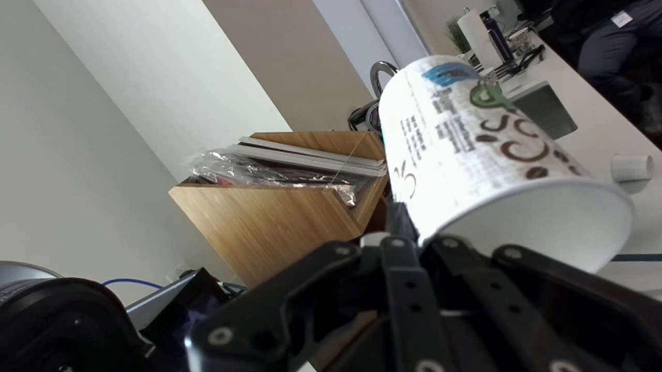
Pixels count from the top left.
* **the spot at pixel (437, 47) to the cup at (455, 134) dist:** 259 centimeters.
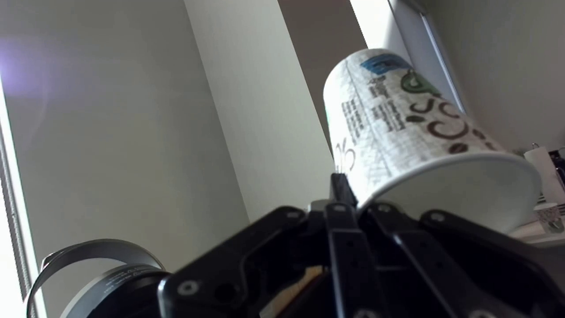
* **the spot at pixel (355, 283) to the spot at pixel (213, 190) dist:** 107 centimeters.
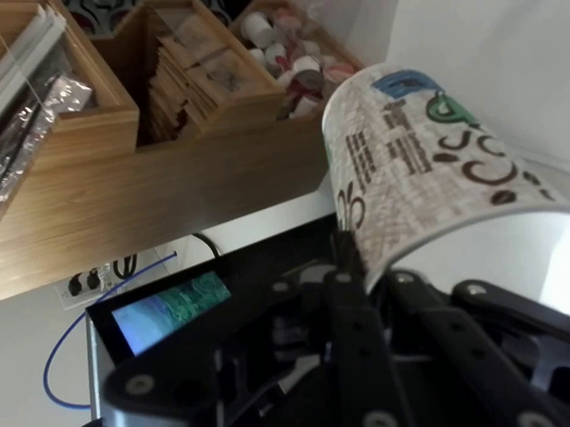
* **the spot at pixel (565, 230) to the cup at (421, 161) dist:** 6 centimeters.
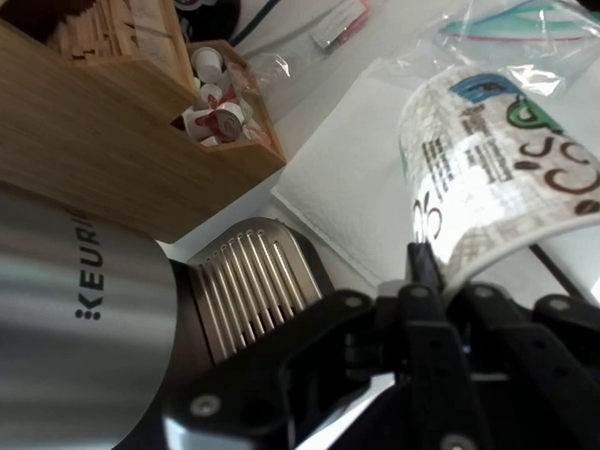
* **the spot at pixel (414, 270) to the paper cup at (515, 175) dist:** 4 centimeters.
